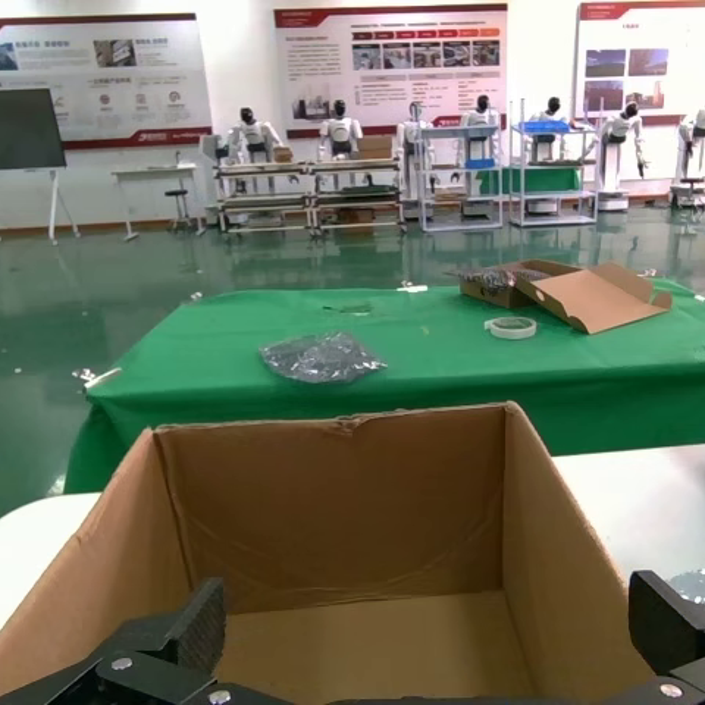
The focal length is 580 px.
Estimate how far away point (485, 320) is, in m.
1.131
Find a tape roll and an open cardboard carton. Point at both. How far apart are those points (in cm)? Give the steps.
Tape roll: at (508, 326), depth ~ 107.8 cm
Open cardboard carton: at (575, 291), depth ~ 115.7 cm
Difference across the image ~ 16.5 cm
Depth difference = 115.7 - 107.8 = 7.9 cm
Straight-line distance = sqrt(difference across the image**2 + depth difference**2) = sqrt(16.5**2 + 7.9**2) = 18.3 cm
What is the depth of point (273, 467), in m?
0.383
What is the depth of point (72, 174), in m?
6.477
